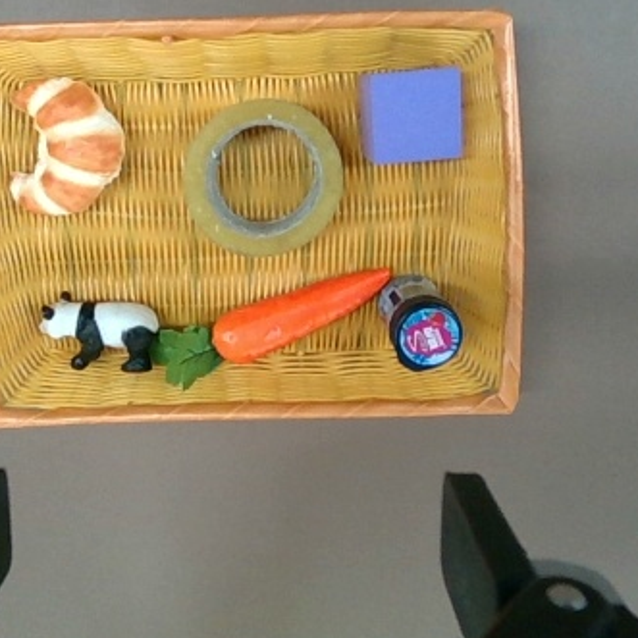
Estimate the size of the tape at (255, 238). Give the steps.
True size ≈ 11.0 cm
Edges: (184, 178), (342, 178)
Size in the image = 342 - 184 = 158 px
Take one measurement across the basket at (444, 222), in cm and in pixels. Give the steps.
True size ≈ 27.7 cm
Edges: (221, 19), (234, 416)
Size in the image = √((234 - 221)² + (416 - 19)²) = 397 px
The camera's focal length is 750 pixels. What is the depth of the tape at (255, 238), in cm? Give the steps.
Depth = focal length · true size / size in the image = 750 · 11.0 / 158 = 52.2 cm
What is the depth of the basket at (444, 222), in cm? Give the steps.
Depth = focal length · true size / size in the image = 750 · 27.7 / 397 = 52.3 cm
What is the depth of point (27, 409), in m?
0.546
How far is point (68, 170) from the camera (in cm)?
52.1
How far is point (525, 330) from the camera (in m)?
0.598
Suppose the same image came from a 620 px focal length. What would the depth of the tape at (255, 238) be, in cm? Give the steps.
Depth = focal length · true size / size in the image = 620 · 11.0 / 158 = 43.2 cm
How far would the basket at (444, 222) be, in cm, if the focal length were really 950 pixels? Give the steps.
Depth = focal length · true size / size in the image = 950 · 27.7 / 397 = 66.3 cm
